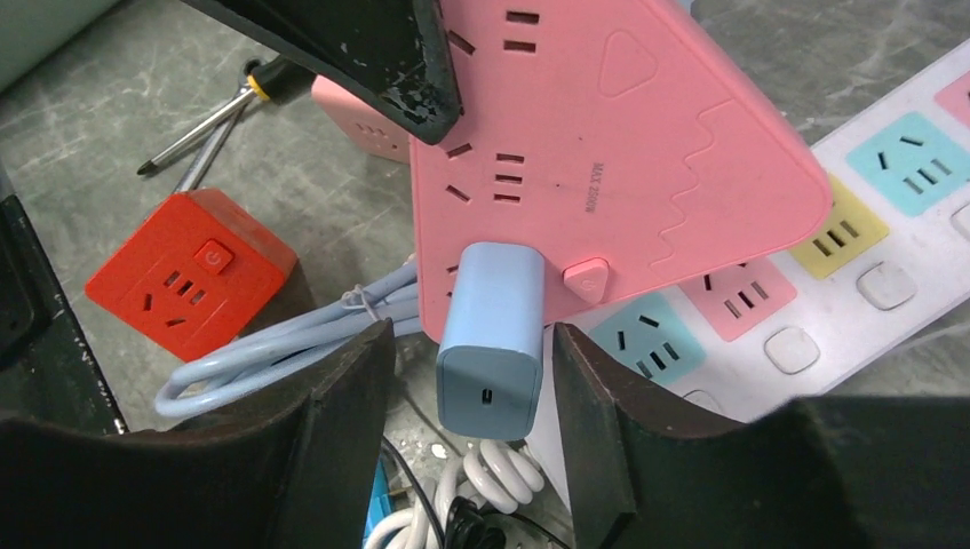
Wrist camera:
Determine the length of the pale-blue USB charger. No need to be exact. Tell me briefly.
6 centimeters, roughly.
Estimate how far from the lens the pale-blue USB charger is. No need to be exact. Tell me briefly.
12 centimeters, roughly.
